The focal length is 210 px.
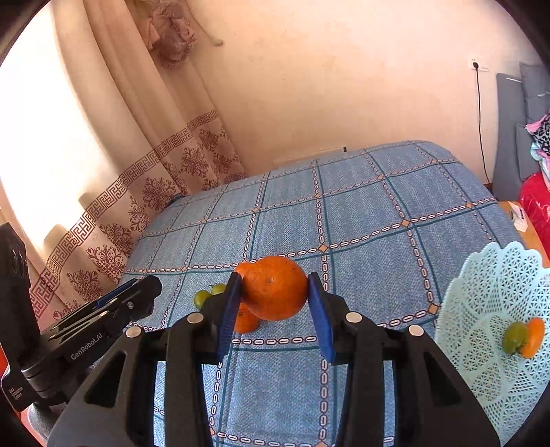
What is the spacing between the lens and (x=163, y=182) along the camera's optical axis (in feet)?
2.125

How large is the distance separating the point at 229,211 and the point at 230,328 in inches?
15.26

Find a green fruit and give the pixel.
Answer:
(515, 337)

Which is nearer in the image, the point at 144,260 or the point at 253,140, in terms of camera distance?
the point at 144,260

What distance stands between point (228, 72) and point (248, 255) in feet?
3.209

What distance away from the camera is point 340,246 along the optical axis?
0.287m

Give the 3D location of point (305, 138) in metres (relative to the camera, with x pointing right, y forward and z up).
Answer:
(0.174, 1.041, 0.457)

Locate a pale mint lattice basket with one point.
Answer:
(488, 275)

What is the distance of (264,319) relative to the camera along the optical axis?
115 mm

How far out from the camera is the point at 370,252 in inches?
9.98

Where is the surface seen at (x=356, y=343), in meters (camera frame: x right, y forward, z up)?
(0.029, 0.061, -0.041)

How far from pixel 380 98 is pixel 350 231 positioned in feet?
2.988

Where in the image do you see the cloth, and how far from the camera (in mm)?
(361,206), 322 mm

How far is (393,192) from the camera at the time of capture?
1.014 ft

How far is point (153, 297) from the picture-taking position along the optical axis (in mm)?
149

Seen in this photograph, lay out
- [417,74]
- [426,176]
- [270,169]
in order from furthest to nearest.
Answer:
[270,169], [417,74], [426,176]

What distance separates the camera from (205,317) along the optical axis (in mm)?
78

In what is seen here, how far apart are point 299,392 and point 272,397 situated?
0.031 meters

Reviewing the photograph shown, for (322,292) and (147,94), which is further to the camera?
(147,94)

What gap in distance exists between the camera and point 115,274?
0.435 metres
